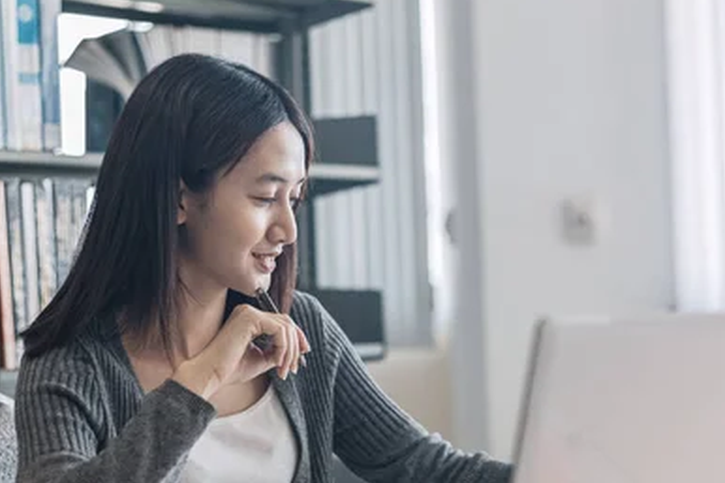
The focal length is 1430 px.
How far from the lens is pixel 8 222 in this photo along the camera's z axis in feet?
7.56

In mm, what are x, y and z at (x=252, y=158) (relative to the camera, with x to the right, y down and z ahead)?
(-117, -88, 1535)

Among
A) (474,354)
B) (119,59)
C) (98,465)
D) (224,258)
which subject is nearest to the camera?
(98,465)

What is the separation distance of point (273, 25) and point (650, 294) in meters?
1.03

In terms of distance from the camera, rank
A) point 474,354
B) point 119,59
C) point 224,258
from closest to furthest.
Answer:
point 224,258, point 119,59, point 474,354

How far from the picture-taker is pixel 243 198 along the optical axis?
1528 millimetres

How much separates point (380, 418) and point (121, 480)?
0.48 metres

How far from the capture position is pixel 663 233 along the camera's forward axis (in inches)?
123

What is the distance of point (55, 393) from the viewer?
136 cm

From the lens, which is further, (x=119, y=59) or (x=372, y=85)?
(x=372, y=85)

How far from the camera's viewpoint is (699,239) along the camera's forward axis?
298 centimetres

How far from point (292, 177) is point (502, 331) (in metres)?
1.60

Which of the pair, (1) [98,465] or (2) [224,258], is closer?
(1) [98,465]

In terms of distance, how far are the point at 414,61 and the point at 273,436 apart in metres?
1.96

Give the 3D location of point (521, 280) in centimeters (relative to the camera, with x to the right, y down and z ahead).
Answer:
(35, 9, 310)

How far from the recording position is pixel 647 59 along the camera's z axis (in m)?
3.14

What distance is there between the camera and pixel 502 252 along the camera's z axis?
3.08m

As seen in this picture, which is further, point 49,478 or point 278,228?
point 278,228

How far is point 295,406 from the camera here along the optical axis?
5.11 feet

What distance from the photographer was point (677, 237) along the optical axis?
303 cm

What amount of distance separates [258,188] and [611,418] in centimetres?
83

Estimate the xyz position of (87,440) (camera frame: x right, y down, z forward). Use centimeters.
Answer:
(-26, 19, 134)

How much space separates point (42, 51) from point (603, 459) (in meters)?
1.76
